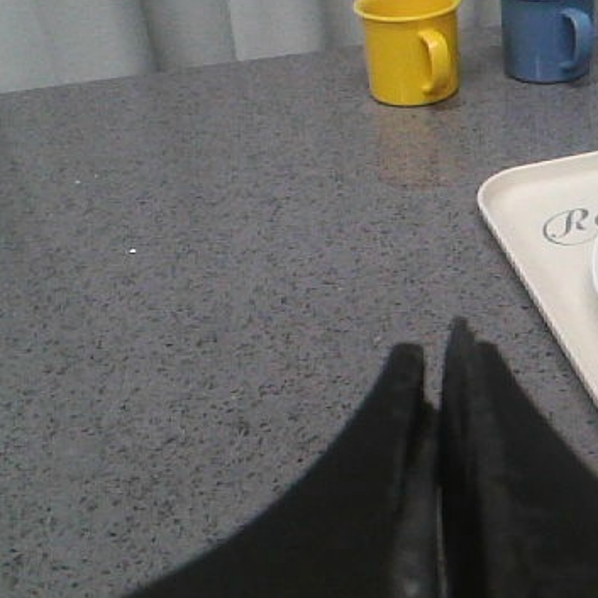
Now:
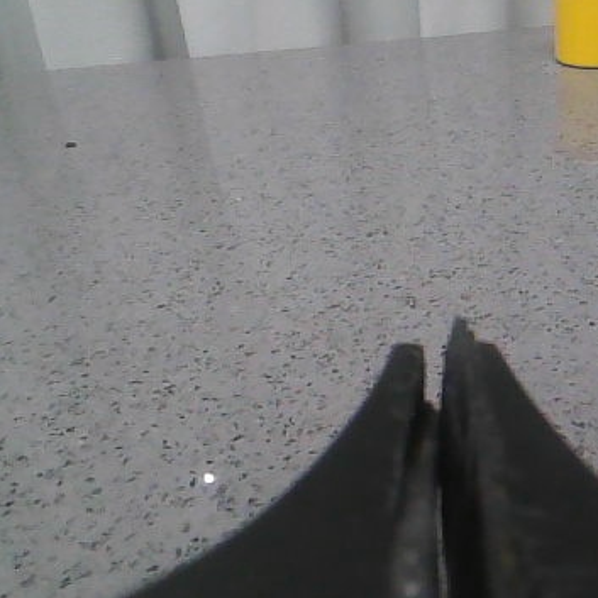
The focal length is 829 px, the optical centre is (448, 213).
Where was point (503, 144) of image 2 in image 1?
[324, 215]
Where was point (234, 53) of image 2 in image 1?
[40, 88]
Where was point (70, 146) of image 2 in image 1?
out of view
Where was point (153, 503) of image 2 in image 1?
out of view
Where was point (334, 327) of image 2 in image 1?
[173, 468]
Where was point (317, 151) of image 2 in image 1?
[141, 232]
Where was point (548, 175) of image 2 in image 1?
[365, 255]
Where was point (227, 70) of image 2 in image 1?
[34, 114]
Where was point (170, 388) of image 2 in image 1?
[20, 559]
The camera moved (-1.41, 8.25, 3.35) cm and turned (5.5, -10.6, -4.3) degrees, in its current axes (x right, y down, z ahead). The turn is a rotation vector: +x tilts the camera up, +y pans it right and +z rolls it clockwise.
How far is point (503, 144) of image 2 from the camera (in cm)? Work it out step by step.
Match in image 1: (324, 215)
Lens distortion: small
Corrected for the turn = (324, 215) rotated by (-5.5, 10.6, 4.3) degrees = (475, 291)
Parallax in y = 291 - 144 = 147 px
Pixels from centre = 291 - 213 = 78 px
Depth = (focal length * move down - pixels from centre * move ahead) / parallax = (829 * 8.25 - 78 * 3.35) / 147 = (6839.25 - 261.3) / 147 = 6577.95 / 147 = 44.7 cm
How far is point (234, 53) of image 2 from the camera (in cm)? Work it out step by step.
Match in image 1: (40, 88)
Lens distortion: small
Corrected for the turn = (40, 88) rotated by (-5.5, 10.6, 4.3) degrees = (226, 152)
Parallax in y = 152 - 53 = 99 px
Pixels from centre = 152 - 213 = -61 px
Depth = (focal length * move down - pixels from centre * move ahead) / parallax = (829 * 8.25 - (-61) * 3.35) / 99 = (6839.25 - (-204.35)) / 99 = 7043.6 / 99 = 71.1 cm
